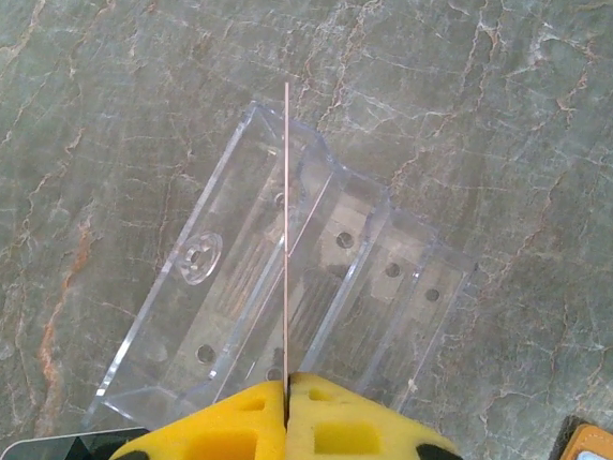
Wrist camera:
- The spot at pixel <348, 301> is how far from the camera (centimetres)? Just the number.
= 21.3
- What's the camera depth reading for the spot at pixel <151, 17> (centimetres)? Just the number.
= 24.4
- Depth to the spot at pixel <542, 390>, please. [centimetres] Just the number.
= 20.1
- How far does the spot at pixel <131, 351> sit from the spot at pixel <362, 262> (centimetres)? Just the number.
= 13.0
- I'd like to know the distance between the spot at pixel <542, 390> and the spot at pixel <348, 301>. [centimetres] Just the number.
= 10.0
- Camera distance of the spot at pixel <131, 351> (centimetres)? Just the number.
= 21.7
